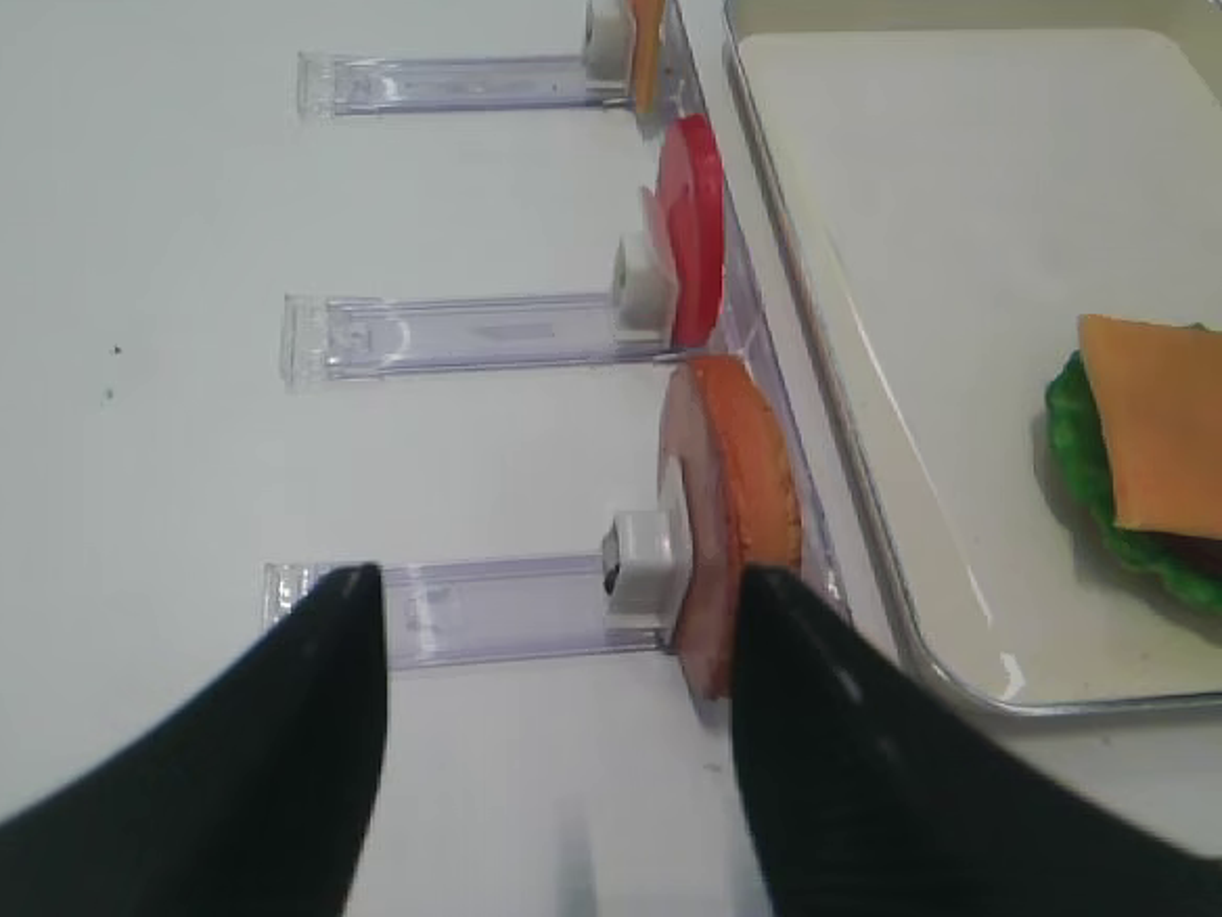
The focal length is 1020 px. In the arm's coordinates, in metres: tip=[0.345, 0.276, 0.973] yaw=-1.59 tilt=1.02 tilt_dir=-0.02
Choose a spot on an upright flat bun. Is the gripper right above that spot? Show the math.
Upright flat bun: pixel (729, 520)
Where the gripper would land: (550, 914)
Error right in the picture ≈ 0.046 m
Error up in the picture ≈ 0.075 m
Picture right, in the arm's axes = (cos(yaw), sin(yaw)) = (cos(-1.59), sin(-1.59)) = (-0.019, -1.000)
Picture up, in the arm's axes = (-sin(yaw), cos(yaw)) = (1.000, -0.019)
Move = error right × picture right + error up × picture up = 0.046 × (-0.019, -1.000) + 0.075 × (1.000, -0.019) = (0.074, -0.047) m
Goal = tip + move = (0.345, 0.276) + (0.074, -0.047) = (0.419, 0.229) m
Length of the move = √(0.074² + (-0.047)²) = 0.088 m
Lined up (within 0.02 m)? 0.088 ≥ 0.02, so no
